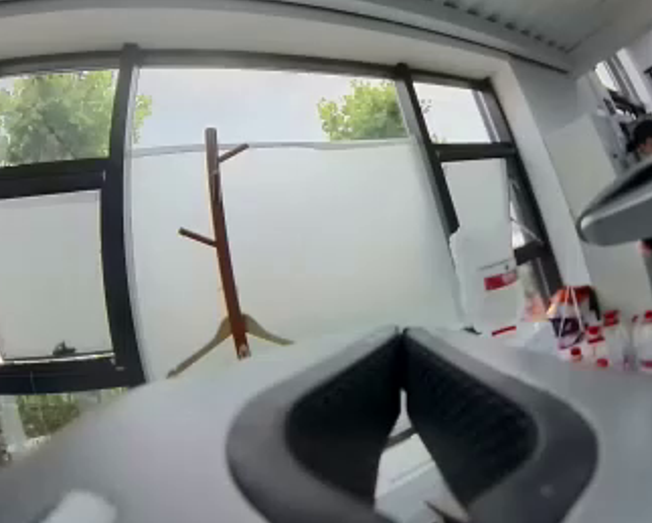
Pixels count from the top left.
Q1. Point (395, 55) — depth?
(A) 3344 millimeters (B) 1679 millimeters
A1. (B) 1679 millimeters

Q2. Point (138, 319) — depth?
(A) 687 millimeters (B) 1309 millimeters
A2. (B) 1309 millimeters

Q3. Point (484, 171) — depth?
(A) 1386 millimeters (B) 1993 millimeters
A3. (B) 1993 millimeters

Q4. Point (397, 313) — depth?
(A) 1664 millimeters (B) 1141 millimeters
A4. (A) 1664 millimeters

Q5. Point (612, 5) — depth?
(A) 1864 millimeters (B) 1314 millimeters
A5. (B) 1314 millimeters

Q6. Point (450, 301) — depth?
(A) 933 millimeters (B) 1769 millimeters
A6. (B) 1769 millimeters

